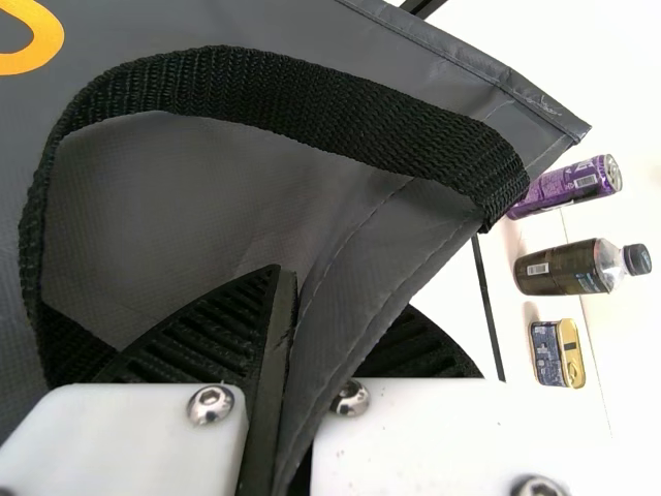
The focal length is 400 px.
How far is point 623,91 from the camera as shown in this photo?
25.98 inches

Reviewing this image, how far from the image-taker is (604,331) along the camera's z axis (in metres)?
0.71

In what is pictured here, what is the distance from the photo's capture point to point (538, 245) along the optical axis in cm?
68.1

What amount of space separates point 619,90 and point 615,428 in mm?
580

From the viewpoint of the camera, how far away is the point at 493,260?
0.59 metres

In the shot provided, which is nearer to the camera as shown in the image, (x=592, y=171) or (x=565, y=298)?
(x=592, y=171)

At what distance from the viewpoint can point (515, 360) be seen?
57.4 centimetres

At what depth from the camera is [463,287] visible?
53.5 centimetres

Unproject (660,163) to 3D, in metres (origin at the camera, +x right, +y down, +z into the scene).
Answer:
(0.521, -0.123, 0.630)

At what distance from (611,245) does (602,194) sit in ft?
0.24

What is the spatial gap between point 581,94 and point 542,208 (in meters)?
0.22

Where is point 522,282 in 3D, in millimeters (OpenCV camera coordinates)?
(293, 63, 613)

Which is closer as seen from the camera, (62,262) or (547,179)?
(62,262)

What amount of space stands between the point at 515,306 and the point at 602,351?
0.835 feet

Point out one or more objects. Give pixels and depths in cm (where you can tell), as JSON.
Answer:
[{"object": "gray bag", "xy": [156, 197]}, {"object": "bench", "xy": [450, 296], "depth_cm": 51.6}, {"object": "tin", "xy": [548, 352], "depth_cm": 58.7}, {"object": "looping black strap", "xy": [258, 88]}, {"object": "bottle", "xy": [564, 270], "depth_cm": 56.1}, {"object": "purple can", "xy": [557, 188], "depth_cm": 56.8}]

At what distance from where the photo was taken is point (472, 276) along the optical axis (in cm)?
55.2

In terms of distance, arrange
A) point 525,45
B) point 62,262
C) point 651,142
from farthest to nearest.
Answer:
point 651,142
point 525,45
point 62,262

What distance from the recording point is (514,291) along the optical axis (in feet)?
2.00
